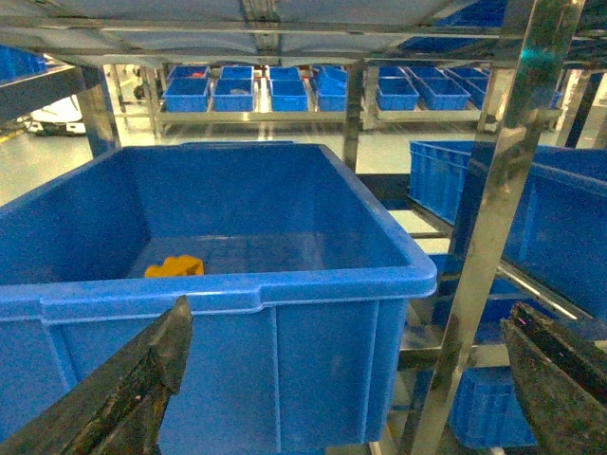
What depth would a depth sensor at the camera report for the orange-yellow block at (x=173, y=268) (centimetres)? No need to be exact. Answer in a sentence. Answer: The z-distance from the camera to the orange-yellow block at (x=173, y=268) is 53 cm.
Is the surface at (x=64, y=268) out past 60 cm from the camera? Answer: No
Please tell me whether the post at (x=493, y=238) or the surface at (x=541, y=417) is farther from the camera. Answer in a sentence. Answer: Seen from the camera, of the post at (x=493, y=238) and the surface at (x=541, y=417) the further one is the post at (x=493, y=238).
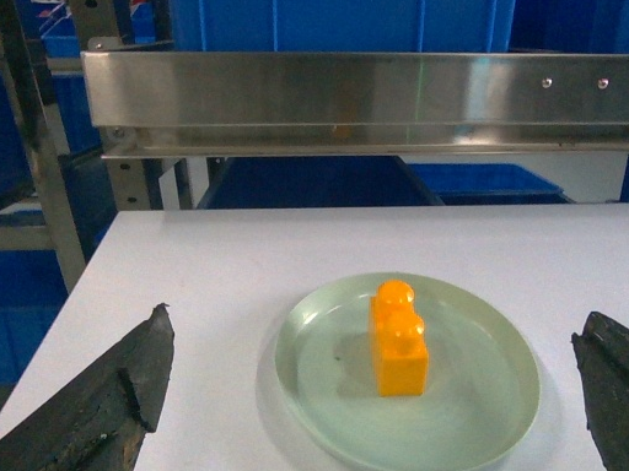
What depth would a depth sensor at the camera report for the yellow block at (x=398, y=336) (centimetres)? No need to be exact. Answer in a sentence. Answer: The z-distance from the camera to the yellow block at (x=398, y=336) is 31 cm.
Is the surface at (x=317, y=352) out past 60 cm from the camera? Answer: No
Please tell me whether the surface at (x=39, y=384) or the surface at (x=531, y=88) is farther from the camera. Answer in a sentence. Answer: Seen from the camera, of the surface at (x=39, y=384) and the surface at (x=531, y=88) the further one is the surface at (x=531, y=88).
